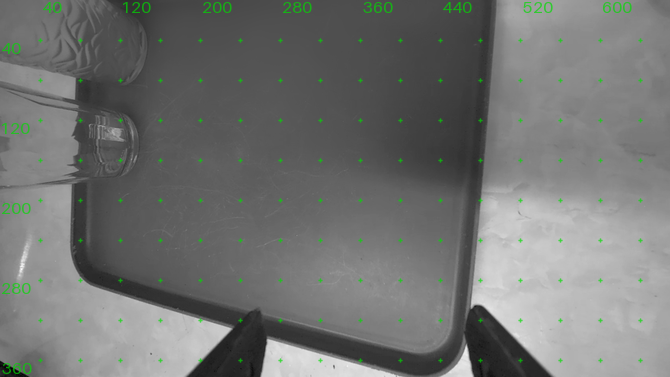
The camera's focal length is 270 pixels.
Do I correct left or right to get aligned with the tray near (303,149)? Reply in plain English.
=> To grasp the tray near (303,149), the jaws have to slide left.
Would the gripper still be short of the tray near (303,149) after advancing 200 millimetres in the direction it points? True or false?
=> false
